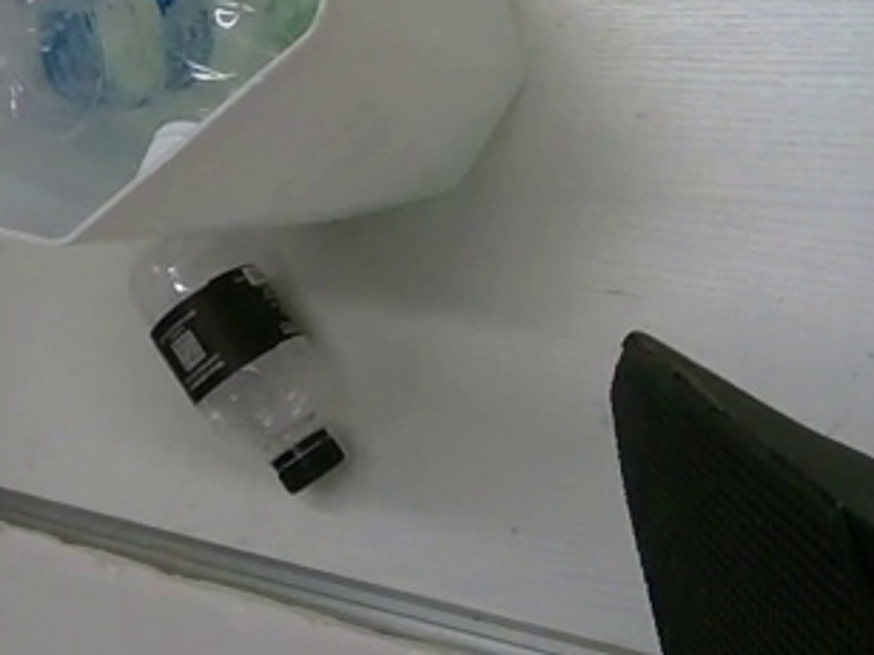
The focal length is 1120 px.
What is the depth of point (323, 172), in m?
0.36
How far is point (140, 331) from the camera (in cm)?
60.0
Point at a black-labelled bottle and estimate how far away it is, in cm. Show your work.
Location: (226, 334)
Opposite edges: (189, 397), (296, 321)
Apparent span = √((296 − 189)² + (397 − 321)²) = 131 px
Physical span ≈ 6.2 cm
Distance = focal length × physical span / apparent span = 1120 × 6.2 / 131 = 53.0 cm
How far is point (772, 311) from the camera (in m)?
0.48
